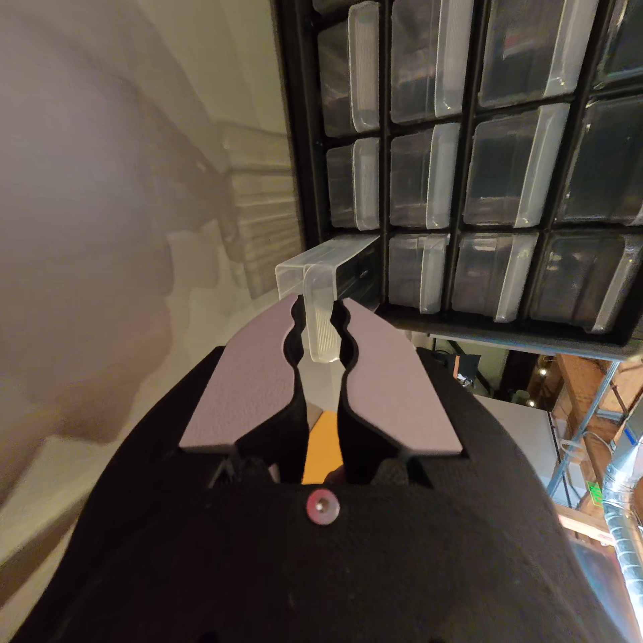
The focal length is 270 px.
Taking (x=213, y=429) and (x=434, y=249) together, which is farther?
(x=434, y=249)

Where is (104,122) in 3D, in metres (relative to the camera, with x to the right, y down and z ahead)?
(-0.077, -0.071, 0.095)

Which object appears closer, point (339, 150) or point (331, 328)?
point (331, 328)

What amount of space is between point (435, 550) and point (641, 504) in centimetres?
572.8

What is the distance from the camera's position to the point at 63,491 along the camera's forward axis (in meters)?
0.099

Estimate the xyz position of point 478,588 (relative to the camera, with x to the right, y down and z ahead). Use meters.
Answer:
(0.024, 0.040, 0.041)

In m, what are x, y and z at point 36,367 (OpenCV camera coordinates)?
(-0.093, 0.015, 0.088)

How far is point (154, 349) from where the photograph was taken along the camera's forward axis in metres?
0.122

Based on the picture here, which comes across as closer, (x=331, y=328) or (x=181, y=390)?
(x=181, y=390)

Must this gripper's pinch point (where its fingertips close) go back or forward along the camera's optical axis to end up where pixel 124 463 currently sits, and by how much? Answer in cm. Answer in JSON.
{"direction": "back", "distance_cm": 8.4}

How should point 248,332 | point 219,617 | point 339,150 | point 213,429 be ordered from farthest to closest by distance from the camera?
point 339,150 > point 248,332 > point 213,429 > point 219,617

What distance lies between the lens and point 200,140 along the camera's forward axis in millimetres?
128

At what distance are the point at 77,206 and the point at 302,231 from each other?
145 millimetres

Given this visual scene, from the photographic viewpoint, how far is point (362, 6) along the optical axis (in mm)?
141

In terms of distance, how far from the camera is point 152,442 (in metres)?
0.063

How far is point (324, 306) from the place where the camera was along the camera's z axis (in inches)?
5.57

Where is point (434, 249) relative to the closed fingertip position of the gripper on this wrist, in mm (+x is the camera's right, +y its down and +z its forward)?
(74, -37, 34)

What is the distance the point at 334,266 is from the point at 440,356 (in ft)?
9.957

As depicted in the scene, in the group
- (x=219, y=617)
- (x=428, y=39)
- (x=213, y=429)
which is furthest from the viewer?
(x=428, y=39)

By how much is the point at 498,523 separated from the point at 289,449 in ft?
0.162

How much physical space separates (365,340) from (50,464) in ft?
0.391

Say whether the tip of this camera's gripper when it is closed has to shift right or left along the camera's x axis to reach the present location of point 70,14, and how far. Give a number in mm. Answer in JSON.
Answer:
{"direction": "left", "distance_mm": 79}

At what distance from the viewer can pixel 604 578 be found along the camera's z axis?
3.100m

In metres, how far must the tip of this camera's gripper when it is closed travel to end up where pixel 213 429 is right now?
0.090

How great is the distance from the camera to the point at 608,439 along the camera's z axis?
13.572 ft

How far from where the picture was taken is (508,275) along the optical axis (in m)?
0.160

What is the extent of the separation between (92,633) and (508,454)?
80 mm
